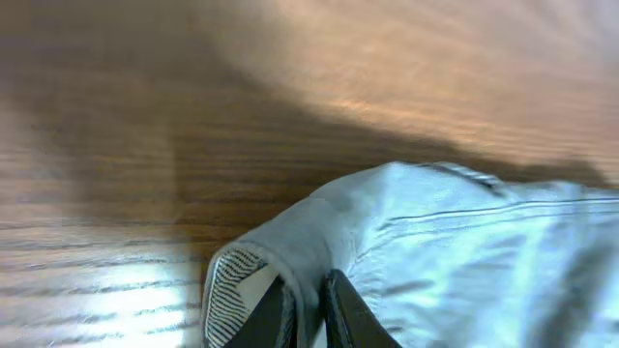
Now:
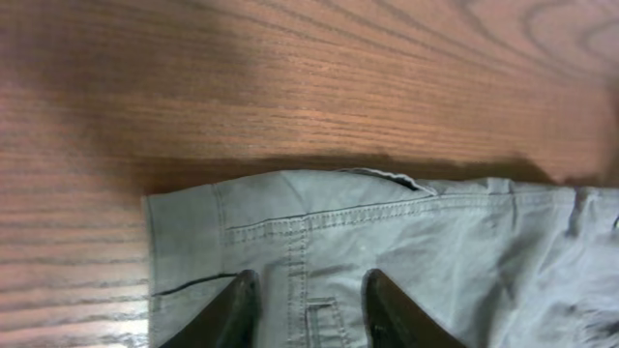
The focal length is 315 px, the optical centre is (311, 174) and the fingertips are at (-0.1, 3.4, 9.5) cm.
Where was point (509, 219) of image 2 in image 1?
[580, 230]
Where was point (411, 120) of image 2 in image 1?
[462, 115]
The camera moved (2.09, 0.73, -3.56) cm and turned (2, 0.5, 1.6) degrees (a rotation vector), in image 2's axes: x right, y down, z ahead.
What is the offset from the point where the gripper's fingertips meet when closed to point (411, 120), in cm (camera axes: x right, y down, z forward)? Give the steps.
In image 1: (462, 115)
Lens distortion: small
Without the rotation = (462, 115) rotated by (-2, -0.5, -1.6) degrees = (456, 122)
Disparity in x = 456 - 411 = 45 px
Pixels from centre = 456 - 311 = 145 px
Depth = (focal length * move right - pixels from centre * move ahead) / disparity = (315 * 2.09 - 145 * (-3.56)) / 45 = (658.35 - (-516.2)) / 45 = 1174.55 / 45 = 26.1 cm
Right of the camera = (x - centre x) * depth / focal length = (411 - 311) * 26.1 / 315 = 8.3 cm
Down from the camera = (y - centre y) * depth / focal length = (120 - 174) * 26.1 / 315 = -4.5 cm
Offset = (right, down, depth) - fingertips = (8.3, -4.5, 26.1) - (-0.1, 3.4, 9.5) = (8.4, -7.9, 16.6) cm
Between the fingers? no
